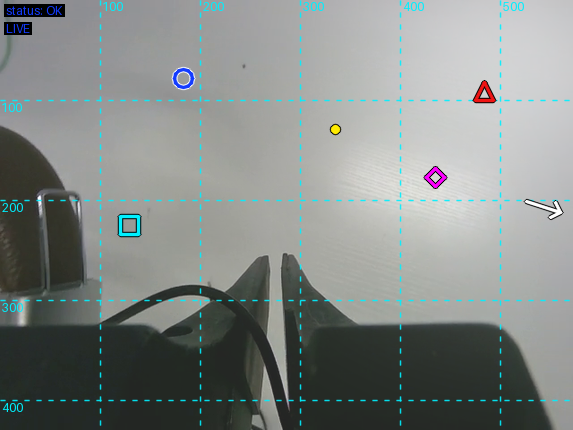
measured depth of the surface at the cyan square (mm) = 383
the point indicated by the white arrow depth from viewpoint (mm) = 341
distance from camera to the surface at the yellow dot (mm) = 373
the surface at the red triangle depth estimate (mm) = 362
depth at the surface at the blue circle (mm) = 396
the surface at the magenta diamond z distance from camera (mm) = 357
